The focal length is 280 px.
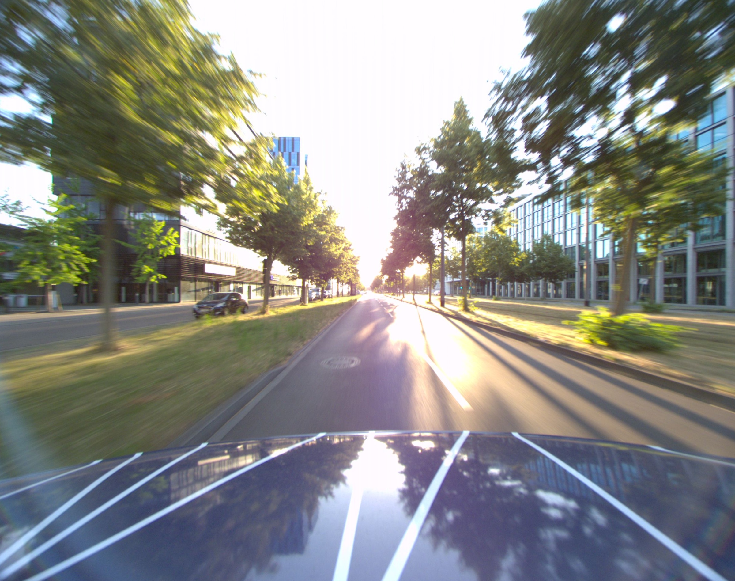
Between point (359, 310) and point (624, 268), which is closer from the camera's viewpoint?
point (624, 268)

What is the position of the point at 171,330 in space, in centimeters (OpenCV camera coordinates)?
(-817, 168, 1182)

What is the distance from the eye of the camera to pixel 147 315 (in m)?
17.8

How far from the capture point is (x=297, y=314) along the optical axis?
55.3 ft

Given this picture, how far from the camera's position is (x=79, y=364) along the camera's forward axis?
238 inches

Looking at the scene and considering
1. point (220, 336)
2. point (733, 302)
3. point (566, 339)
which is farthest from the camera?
point (733, 302)

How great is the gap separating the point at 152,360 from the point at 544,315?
1792 centimetres

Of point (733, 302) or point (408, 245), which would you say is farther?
point (733, 302)

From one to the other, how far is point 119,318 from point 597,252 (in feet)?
213

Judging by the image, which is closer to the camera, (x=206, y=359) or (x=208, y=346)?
(x=206, y=359)

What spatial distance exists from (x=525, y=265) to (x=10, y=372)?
62.5m

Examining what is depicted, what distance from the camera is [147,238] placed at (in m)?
25.9

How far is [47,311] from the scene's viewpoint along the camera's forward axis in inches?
795

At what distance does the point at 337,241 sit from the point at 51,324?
58.3ft

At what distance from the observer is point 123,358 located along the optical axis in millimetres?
6559

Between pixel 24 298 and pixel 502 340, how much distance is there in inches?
1338

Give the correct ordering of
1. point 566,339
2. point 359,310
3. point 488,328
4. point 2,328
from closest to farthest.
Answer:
point 566,339 → point 488,328 → point 2,328 → point 359,310

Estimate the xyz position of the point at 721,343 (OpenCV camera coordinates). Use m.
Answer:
(9.67, 1.45, 7.42)

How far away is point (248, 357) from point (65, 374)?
3.10m

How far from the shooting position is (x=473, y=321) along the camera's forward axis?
1245cm

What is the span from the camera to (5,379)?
4.93 m

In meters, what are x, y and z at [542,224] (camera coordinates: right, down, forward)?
(40.87, -15.23, 64.11)

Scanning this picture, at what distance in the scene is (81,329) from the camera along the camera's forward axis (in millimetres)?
11962
